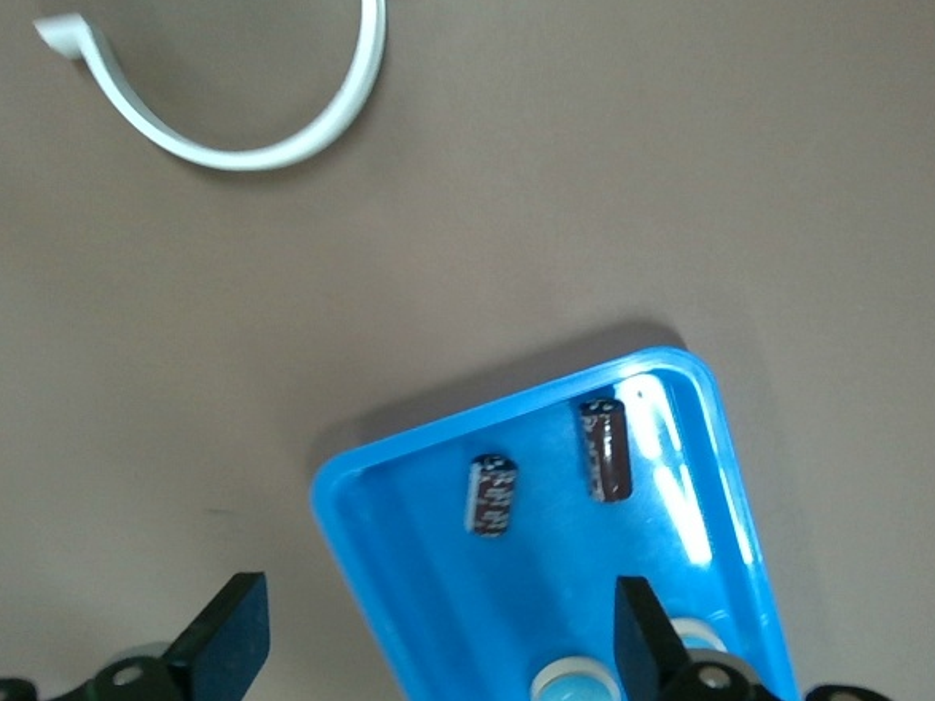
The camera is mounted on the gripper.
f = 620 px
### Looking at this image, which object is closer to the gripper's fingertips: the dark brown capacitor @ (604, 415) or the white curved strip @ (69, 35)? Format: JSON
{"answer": "dark brown capacitor"}

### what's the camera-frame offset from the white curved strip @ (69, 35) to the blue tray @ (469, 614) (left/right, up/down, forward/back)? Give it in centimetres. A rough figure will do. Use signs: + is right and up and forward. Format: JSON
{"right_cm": 21, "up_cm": -35, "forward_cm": 13}

